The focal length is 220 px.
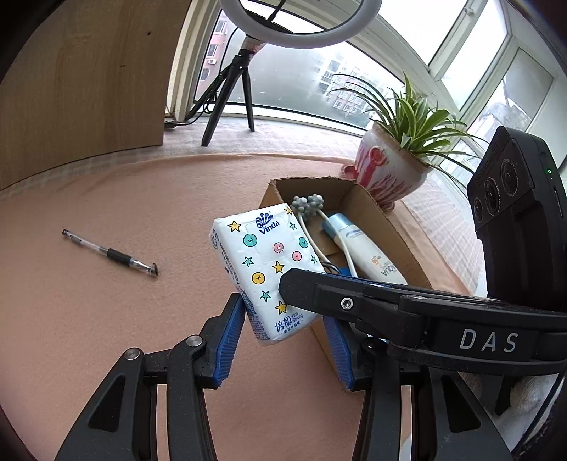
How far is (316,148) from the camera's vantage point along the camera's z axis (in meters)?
0.514

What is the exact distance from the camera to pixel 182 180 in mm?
280

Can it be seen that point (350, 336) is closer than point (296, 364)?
Yes

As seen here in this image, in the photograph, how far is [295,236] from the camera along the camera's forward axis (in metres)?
0.126

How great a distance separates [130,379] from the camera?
4.8 cm

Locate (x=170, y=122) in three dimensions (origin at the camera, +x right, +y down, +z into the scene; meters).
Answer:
(-0.221, -0.230, 0.334)

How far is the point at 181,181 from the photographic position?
0.280m

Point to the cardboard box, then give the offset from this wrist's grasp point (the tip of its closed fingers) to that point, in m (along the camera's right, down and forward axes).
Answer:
(386, 227), offset (0.154, -0.056, 0.172)

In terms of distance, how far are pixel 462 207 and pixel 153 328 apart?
67.24 inches

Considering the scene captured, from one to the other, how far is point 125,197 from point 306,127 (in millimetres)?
534

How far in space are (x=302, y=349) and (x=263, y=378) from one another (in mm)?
53

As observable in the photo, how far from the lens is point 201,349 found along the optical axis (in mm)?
71

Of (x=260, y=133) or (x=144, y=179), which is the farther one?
(x=260, y=133)

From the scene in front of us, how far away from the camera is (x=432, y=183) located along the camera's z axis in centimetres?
86.9

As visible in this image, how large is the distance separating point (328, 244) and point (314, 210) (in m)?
0.052

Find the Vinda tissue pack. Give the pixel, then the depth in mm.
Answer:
(264,270), 109 mm

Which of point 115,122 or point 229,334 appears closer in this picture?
point 229,334

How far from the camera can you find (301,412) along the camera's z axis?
0.163m

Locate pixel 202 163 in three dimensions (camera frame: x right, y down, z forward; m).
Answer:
(-0.132, -0.125, 0.316)
